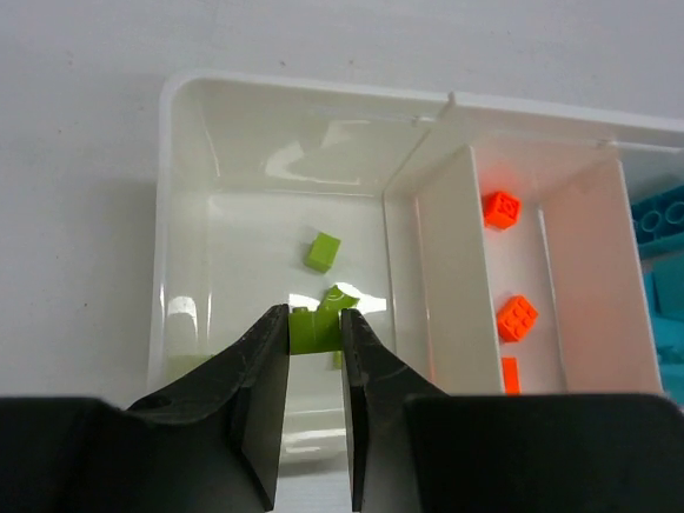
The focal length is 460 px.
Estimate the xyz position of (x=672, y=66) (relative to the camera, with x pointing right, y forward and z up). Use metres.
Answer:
(0.270, 0.377, 0.155)

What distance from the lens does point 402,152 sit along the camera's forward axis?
22.9 cm

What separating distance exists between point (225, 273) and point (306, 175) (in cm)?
6.8

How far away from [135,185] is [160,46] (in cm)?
8.8

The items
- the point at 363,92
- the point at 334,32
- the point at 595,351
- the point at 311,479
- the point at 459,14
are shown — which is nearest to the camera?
the point at 363,92

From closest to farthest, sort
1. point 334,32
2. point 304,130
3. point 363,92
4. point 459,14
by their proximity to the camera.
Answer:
point 363,92, point 304,130, point 334,32, point 459,14

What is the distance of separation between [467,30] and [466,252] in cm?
19.7

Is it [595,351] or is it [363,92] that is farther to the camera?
[595,351]

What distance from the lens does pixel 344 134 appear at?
0.694ft

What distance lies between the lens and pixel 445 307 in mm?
242

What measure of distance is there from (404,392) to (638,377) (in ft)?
0.661

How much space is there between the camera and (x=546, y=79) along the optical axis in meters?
0.338

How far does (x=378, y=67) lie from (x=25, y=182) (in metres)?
0.216

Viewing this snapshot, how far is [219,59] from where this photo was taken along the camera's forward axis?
27.7cm

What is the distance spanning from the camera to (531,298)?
0.929 feet

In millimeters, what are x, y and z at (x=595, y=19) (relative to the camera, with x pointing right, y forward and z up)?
(201, 367, 188)

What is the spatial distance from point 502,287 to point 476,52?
170mm

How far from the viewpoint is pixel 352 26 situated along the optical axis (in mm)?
307

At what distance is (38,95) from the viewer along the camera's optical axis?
24.5 centimetres

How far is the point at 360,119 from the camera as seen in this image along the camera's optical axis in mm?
201

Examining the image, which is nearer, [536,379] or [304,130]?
[304,130]

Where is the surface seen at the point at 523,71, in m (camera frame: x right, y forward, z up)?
(0.131, 0.335, 0.134)

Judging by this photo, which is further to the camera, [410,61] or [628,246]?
[410,61]
